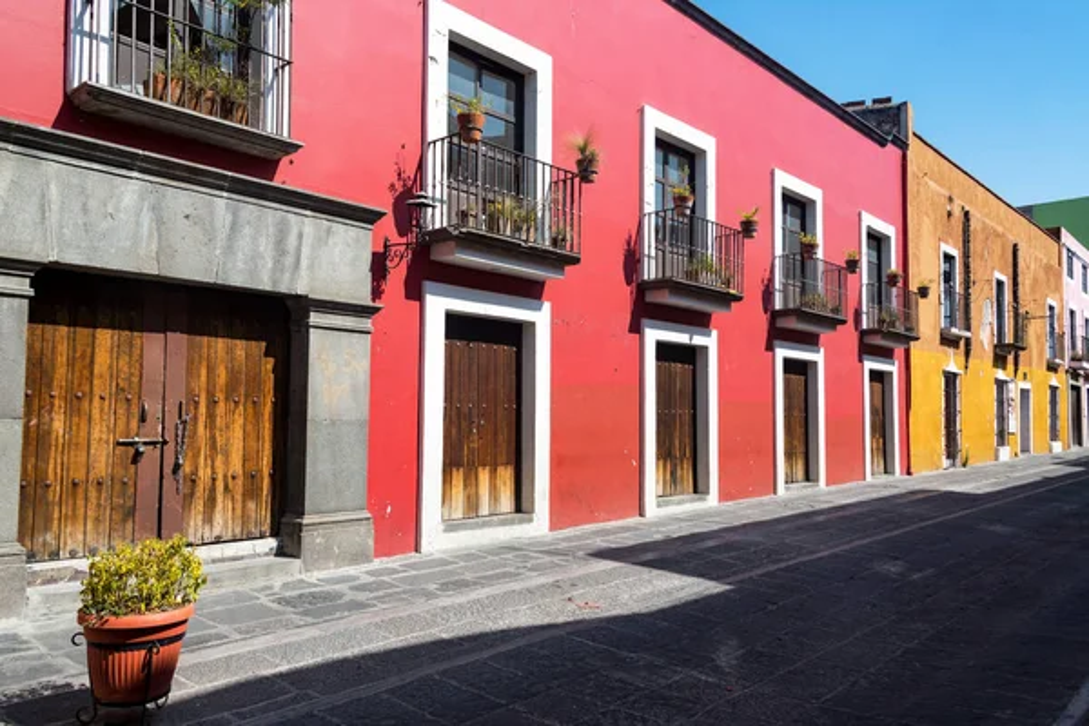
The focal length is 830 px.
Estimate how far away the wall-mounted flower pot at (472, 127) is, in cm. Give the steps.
Opposite edges: (471, 111), (471, 143)
Actual size ~ 31.8 cm
Size in the image = 143 - 111 = 32 px
Depth = focal length * actual size / size in the image = 830 * 31.8 / 32 = 824.8 cm
